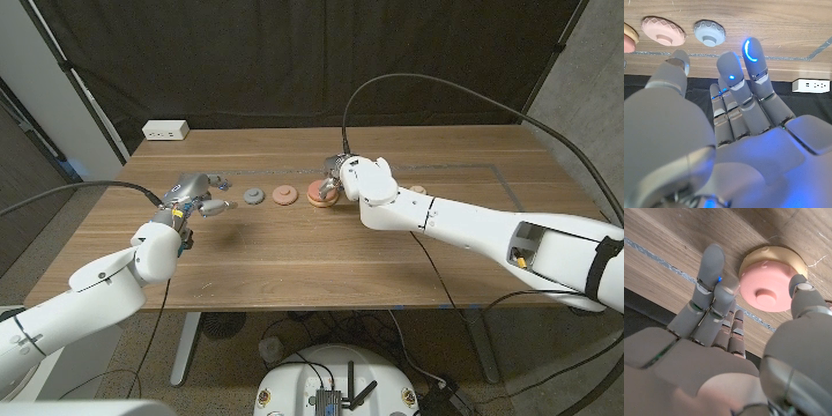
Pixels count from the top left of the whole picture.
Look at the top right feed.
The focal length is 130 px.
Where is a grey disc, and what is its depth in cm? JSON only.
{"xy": [709, 33], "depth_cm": 23.8}
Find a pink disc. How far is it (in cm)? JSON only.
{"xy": [662, 30], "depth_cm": 23.7}
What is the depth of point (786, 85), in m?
0.641
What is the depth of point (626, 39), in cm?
25.3
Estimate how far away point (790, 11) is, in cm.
20.2
